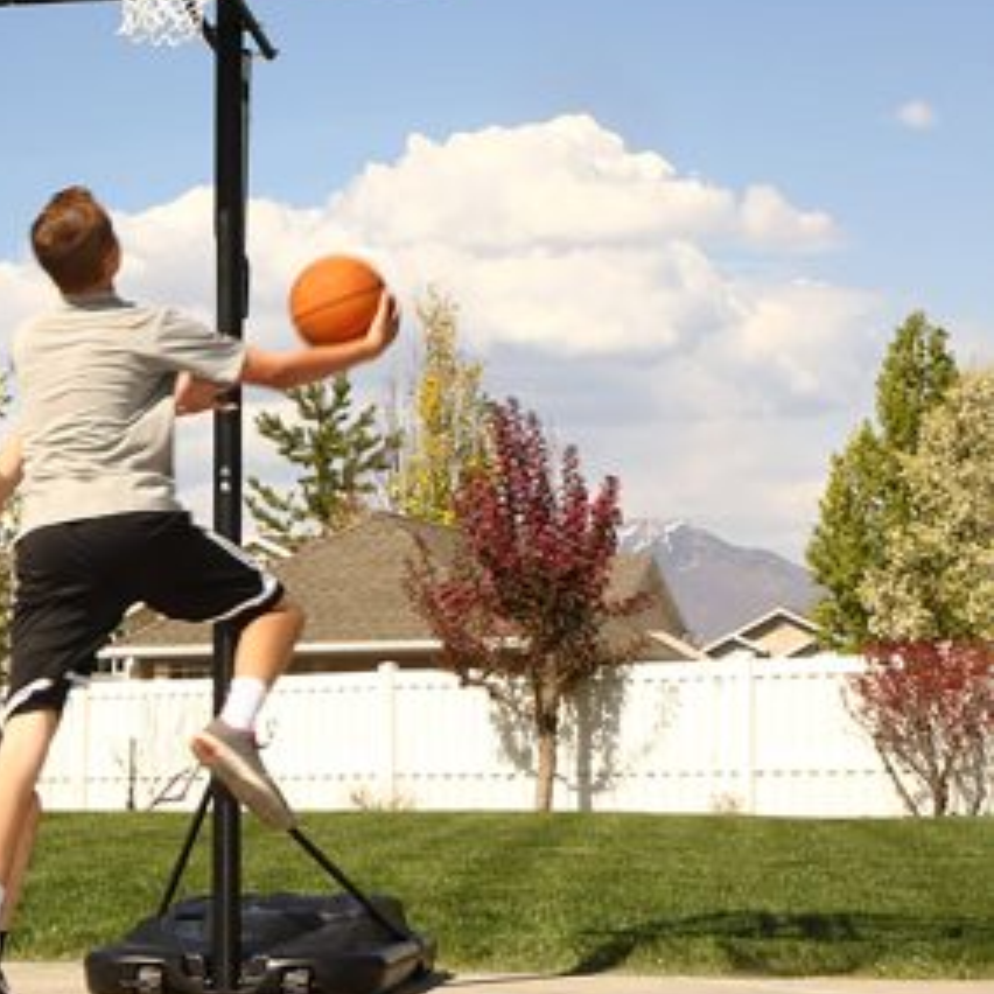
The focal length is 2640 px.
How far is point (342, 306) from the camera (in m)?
7.074
